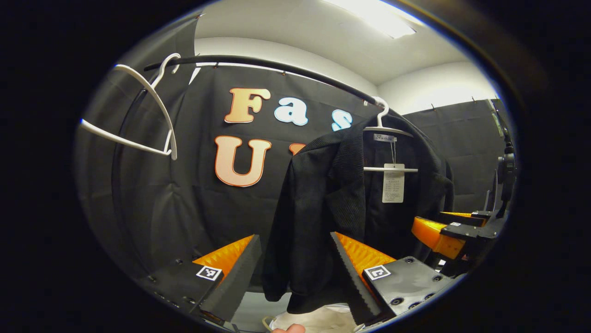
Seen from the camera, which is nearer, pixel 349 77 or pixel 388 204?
pixel 388 204

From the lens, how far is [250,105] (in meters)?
0.828

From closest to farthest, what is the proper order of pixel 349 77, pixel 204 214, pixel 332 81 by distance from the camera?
pixel 332 81, pixel 204 214, pixel 349 77

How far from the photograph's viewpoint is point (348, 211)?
24.8 centimetres

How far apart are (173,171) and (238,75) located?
85.2 cm

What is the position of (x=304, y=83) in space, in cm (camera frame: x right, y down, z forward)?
(7.7, -74.4, 97.8)

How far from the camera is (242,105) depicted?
2.654 ft

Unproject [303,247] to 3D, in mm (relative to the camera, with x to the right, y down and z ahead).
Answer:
(18, 183, 263)

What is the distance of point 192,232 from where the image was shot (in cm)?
70.4

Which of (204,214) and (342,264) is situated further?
(204,214)

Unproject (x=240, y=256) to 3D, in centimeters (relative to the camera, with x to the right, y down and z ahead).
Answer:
(-4.1, 7.7, 8.8)

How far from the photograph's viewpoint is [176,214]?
640mm

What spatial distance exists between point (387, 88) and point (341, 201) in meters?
2.783

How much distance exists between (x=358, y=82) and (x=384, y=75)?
0.657 m

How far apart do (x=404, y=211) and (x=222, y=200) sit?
2.820ft

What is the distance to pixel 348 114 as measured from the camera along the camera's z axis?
1061mm

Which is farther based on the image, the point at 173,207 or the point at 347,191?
the point at 173,207

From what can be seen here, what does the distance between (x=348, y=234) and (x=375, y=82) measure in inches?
115.00

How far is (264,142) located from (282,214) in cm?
61.5

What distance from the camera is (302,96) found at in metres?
0.960

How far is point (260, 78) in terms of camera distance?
0.872 metres

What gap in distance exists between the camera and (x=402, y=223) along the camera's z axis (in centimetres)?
24.0

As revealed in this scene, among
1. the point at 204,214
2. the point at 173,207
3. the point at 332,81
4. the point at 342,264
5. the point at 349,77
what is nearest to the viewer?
the point at 342,264
